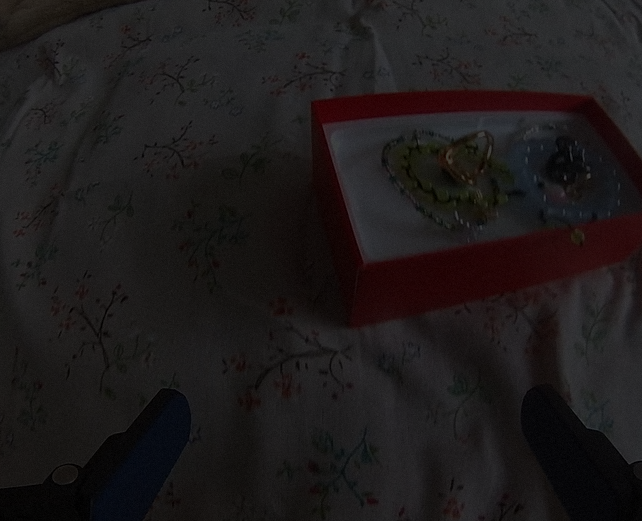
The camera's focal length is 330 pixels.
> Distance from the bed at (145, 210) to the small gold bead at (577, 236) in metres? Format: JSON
{"estimate_m": 0.219}
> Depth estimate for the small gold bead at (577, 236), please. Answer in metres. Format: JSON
{"estimate_m": 0.133}
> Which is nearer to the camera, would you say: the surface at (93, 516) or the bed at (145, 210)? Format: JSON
{"estimate": "surface at (93, 516)"}
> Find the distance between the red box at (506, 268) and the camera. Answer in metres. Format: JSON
{"estimate_m": 0.154}
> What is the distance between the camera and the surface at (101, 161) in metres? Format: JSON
{"estimate_m": 0.233}
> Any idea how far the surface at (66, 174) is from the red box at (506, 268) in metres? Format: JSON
{"estimate_m": 0.288}
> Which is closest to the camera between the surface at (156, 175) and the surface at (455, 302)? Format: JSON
{"estimate": "surface at (455, 302)"}
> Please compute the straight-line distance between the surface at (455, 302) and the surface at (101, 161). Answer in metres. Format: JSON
{"estimate_m": 0.241}
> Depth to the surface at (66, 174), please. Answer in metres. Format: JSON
{"estimate_m": 0.237}
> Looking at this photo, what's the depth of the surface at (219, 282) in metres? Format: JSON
{"estimate_m": 0.183}
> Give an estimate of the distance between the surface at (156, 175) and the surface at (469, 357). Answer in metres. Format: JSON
{"estimate_m": 0.202}
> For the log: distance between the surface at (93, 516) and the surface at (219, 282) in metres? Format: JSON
{"estimate_m": 0.133}
